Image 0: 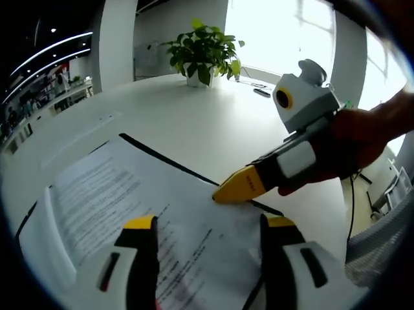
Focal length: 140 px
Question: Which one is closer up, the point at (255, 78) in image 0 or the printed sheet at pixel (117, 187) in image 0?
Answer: the printed sheet at pixel (117, 187) in image 0

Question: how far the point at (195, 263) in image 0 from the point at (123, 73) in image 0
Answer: approximately 296.5 cm

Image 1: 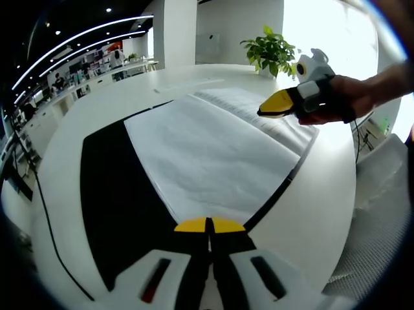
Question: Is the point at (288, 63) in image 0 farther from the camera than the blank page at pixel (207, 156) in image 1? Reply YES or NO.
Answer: YES

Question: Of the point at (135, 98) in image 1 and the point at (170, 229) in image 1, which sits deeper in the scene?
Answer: the point at (135, 98) in image 1

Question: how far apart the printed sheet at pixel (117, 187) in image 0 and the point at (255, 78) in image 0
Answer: approximately 220.1 cm

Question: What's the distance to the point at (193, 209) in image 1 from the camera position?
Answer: approximately 12.9 cm

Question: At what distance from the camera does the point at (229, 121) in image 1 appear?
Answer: approximately 24.1 cm

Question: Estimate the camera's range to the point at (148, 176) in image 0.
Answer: approximately 15.9 cm

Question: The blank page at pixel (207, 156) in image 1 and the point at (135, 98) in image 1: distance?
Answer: approximately 35.0 cm

